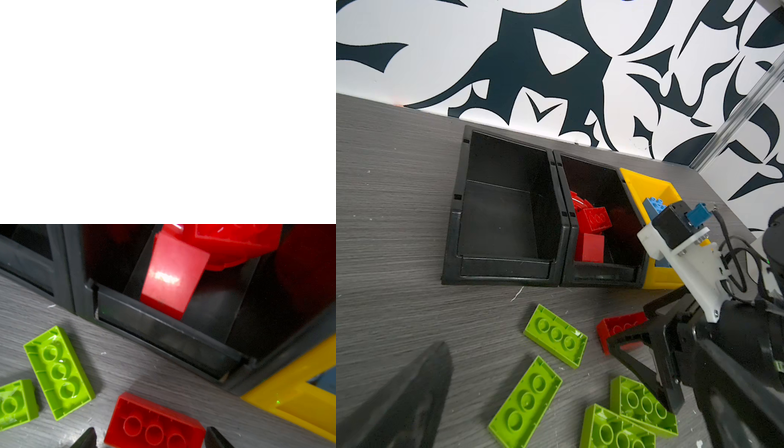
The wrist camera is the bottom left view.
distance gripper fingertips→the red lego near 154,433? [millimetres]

11 mm

